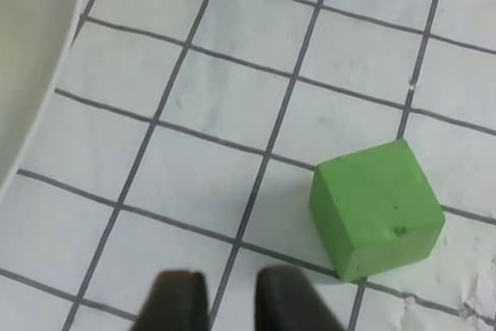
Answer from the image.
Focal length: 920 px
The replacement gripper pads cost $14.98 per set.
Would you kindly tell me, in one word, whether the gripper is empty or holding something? Empty
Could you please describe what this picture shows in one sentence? A green cube rests on a white surface with a dark grid of lines, with part of a pale curved object at the left and two blurry dark gripper fingers at the bottom.
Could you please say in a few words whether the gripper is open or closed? It is slightly open.
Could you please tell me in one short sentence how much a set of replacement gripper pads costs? A set of replacement gripper pads costs $14.98.
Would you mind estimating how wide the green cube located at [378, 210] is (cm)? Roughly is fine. The span of the green cube located at [378, 210] from edge to edge is 4 centimeters.
